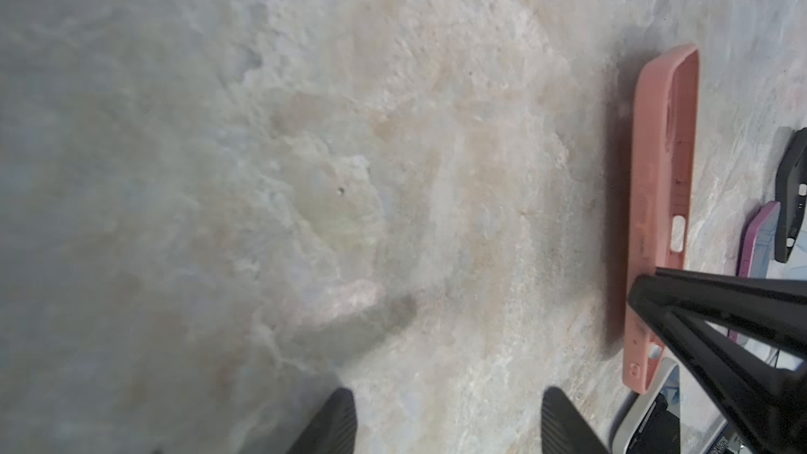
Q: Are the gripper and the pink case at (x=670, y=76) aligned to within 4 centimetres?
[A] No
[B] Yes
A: A
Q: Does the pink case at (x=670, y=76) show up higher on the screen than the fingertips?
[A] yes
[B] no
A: A
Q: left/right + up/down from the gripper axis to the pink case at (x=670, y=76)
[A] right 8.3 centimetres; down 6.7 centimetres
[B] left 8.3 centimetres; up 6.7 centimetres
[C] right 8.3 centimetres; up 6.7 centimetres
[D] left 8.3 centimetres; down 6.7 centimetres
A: C
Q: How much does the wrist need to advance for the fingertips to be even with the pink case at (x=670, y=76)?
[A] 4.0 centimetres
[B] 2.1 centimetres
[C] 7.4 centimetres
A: C
